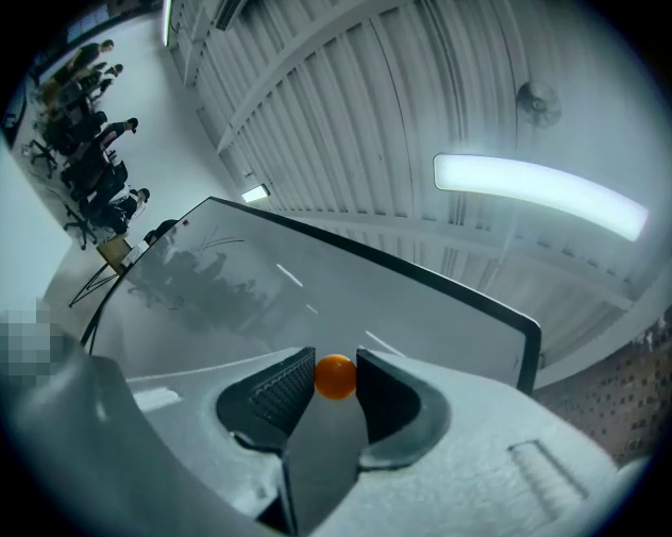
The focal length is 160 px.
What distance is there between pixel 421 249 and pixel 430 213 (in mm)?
433

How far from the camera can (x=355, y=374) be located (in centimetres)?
9.9

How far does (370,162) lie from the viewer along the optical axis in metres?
1.266

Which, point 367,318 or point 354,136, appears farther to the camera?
point 354,136

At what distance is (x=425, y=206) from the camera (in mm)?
1238

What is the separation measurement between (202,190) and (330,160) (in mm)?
3118

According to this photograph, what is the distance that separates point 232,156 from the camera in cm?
274.7

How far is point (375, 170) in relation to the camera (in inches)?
51.00

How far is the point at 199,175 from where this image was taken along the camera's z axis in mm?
2553

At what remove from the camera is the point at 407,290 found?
0.504 feet

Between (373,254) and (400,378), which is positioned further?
(373,254)

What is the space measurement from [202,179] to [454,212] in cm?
441.1

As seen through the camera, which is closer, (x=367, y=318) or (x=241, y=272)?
(x=367, y=318)

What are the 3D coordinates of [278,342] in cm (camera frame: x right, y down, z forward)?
(-5.7, 7.4, 14.6)

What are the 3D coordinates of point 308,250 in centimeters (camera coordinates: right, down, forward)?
(-3.8, -2.5, 22.3)

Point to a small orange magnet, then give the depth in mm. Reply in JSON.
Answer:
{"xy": [335, 376], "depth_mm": 98}

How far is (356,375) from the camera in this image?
0.098 metres

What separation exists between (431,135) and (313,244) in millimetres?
1248
